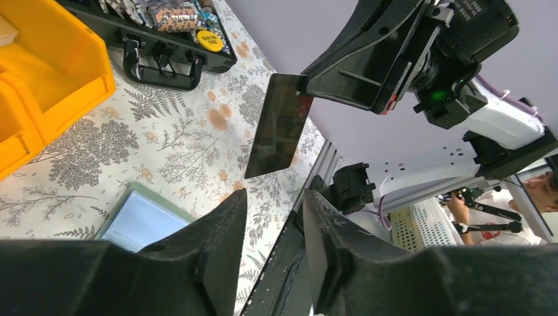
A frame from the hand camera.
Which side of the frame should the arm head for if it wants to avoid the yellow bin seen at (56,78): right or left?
Right
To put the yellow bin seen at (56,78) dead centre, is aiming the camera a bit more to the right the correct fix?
No
